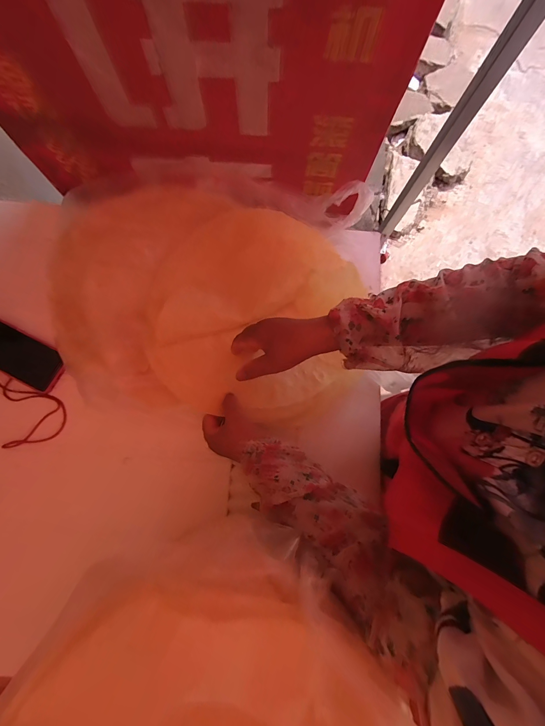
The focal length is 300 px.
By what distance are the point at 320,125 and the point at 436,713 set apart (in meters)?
0.623

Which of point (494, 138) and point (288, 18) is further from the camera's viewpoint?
point (494, 138)

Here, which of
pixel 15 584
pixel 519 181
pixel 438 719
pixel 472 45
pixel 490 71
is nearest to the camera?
pixel 438 719

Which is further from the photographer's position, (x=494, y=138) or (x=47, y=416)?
(x=494, y=138)

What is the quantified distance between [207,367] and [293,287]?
186 millimetres

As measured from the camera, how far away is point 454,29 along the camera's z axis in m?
1.768

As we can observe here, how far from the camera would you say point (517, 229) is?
4.974ft

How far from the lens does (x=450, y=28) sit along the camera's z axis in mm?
1740

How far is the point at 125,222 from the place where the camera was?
1.706 feet

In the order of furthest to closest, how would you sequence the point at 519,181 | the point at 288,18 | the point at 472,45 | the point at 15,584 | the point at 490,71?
the point at 472,45 → the point at 519,181 → the point at 490,71 → the point at 15,584 → the point at 288,18

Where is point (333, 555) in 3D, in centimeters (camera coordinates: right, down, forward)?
(6.2, 19.7, 30.5)

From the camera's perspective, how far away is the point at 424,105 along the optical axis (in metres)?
1.546

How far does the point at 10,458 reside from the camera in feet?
1.577

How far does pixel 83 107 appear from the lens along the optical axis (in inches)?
16.86

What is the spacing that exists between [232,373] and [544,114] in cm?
249.6

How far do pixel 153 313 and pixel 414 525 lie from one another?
1.474 feet

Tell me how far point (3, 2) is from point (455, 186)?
1.797 meters

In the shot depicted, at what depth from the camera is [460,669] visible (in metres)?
0.150

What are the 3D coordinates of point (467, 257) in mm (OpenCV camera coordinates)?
(934, -505, 1423)

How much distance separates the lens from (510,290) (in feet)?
0.924

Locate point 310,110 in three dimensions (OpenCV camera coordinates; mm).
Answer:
(54, -359, 422)

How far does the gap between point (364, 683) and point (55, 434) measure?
520mm

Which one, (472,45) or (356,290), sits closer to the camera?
(356,290)
